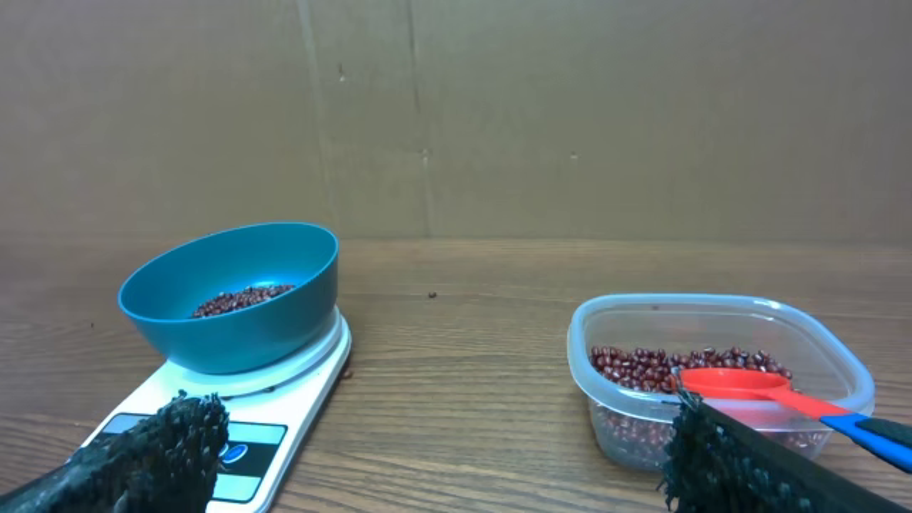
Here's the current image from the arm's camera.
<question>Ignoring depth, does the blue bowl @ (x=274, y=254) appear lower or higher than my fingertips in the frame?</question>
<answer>higher</answer>
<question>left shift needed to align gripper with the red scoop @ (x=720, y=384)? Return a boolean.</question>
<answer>false</answer>
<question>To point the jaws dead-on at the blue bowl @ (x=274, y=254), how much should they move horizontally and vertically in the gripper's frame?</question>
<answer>0.176 m left; 0.116 m down</answer>
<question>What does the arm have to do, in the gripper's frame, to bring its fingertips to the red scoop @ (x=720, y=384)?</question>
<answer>0.154 m right; 0.107 m down; 0.139 m forward</answer>
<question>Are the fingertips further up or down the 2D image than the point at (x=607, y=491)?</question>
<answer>up</answer>
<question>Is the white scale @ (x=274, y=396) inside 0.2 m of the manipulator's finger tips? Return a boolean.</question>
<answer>false</answer>
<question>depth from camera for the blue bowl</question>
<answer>roughly 0.451 m</answer>
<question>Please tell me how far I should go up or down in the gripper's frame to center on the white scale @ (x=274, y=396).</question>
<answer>0.168 m down</answer>
